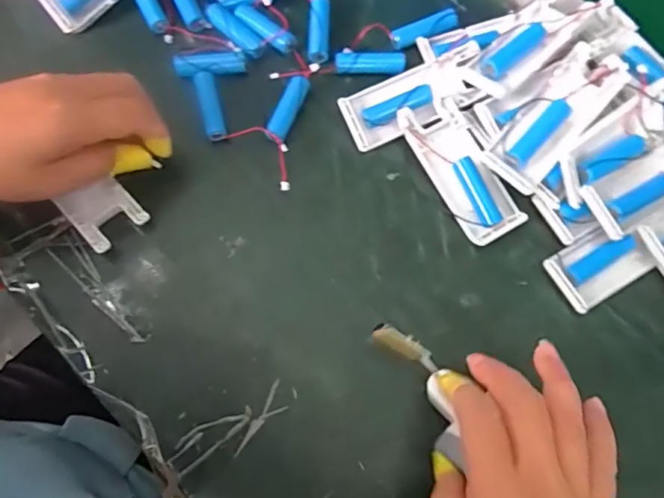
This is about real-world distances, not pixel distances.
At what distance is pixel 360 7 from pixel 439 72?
90 mm

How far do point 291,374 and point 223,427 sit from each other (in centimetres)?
5.1

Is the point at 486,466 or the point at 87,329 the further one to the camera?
the point at 87,329

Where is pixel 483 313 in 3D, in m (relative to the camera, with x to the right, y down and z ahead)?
(0.099, 0.042, 0.351)

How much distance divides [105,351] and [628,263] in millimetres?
341

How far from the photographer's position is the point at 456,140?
1.201 ft

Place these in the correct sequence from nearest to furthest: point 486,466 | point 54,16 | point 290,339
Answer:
1. point 486,466
2. point 290,339
3. point 54,16

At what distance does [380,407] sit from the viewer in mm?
332

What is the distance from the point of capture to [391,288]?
0.355 m

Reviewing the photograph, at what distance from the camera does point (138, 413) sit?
0.323 meters

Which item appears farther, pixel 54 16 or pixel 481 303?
pixel 54 16

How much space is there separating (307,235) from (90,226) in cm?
14.0

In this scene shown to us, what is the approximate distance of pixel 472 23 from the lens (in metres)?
0.397

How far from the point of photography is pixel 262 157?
369 mm

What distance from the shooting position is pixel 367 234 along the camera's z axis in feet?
1.188

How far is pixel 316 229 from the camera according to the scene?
359 mm

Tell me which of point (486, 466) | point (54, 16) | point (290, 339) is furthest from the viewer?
point (54, 16)

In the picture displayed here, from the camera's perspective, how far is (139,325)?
34.1 centimetres

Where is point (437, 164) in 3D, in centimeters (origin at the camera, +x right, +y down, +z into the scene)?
(7.1, -5.7, 36.3)

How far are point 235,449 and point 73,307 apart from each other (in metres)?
0.138

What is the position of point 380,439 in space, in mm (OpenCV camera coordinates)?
(29, 116, 327)

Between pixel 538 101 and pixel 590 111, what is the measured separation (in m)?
0.034

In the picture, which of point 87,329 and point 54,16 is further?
point 54,16
